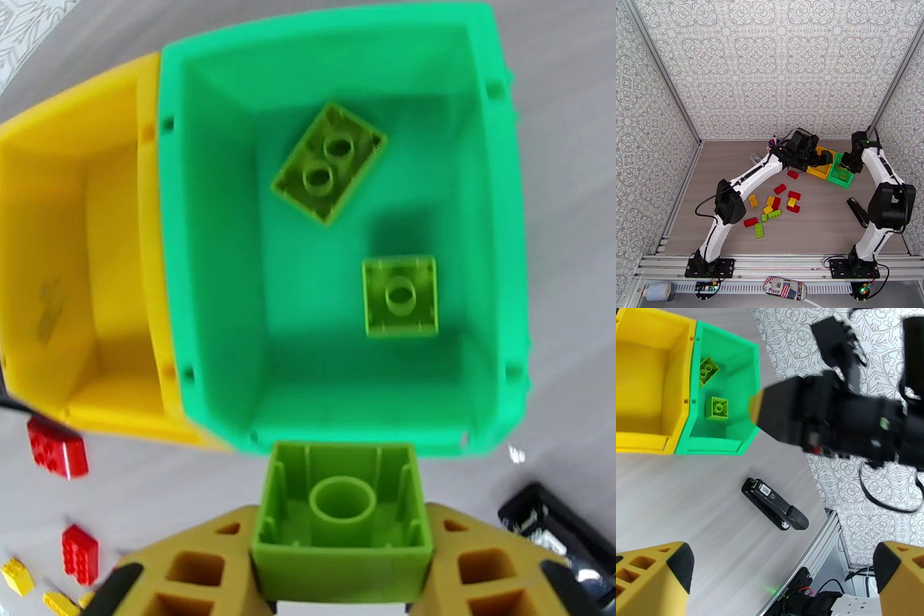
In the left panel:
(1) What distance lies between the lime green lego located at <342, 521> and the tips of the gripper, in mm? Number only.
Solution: 17
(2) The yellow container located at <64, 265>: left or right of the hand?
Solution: left
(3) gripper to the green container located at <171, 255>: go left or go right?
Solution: left
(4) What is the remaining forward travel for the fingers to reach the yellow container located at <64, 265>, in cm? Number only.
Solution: 14.1
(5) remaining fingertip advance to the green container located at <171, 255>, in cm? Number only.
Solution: 7.3
